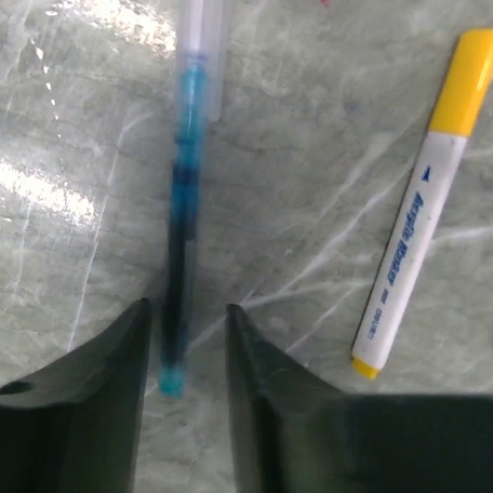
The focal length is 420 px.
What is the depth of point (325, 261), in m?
0.155
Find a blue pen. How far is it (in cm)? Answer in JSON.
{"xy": [201, 49], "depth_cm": 12.6}
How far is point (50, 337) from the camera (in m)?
0.156
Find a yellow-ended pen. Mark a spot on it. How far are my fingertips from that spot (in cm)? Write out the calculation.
Where the fingertips would meet: at (189, 312), depth ≈ 14.9 cm
Yellow-ended pen: at (480, 45), depth ≈ 12.4 cm
Ahead = object depth − fingertip depth = 12.4 − 14.9 = -2.5 cm
Right of the fingertips ≈ 8.7 cm
Down from the fingertips ≈ -8.2 cm
Total distance = √(ahead² + right² + down²) = √((-2.5)² + 8.7² + (-8.2)²) = 12.2 cm
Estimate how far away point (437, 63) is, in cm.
13.4
